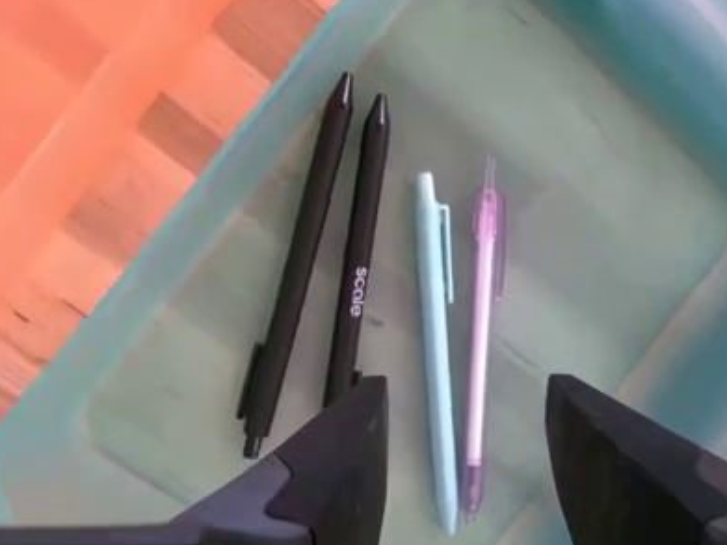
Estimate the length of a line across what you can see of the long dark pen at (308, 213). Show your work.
Physical size ~ 14.7 cm
Edges: (245, 454), (346, 73)
Apparent size = sqrt((346 - 245)**2 + (454 - 73)**2) = 394 px
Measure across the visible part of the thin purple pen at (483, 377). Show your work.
Physical size ~ 14.4 cm
Edges: (477, 512), (493, 161)
Apparent size = sqrt((493 - 477)**2 + (512 - 161)**2) = 351 px
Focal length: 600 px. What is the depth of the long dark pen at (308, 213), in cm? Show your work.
Distance = focal length * physical size / apparent size = 600 * 14.7 / 394 = 22.4 cm
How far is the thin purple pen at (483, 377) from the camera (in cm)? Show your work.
Distance = focal length * physical size / apparent size = 600 * 14.4 / 351 = 24.6 cm
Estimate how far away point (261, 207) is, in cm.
22.5
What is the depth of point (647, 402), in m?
0.262
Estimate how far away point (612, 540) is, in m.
0.079
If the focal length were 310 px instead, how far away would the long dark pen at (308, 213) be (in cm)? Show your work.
Distance = focal length * physical size / apparent size = 310 * 14.7 / 394 = 11.6 cm
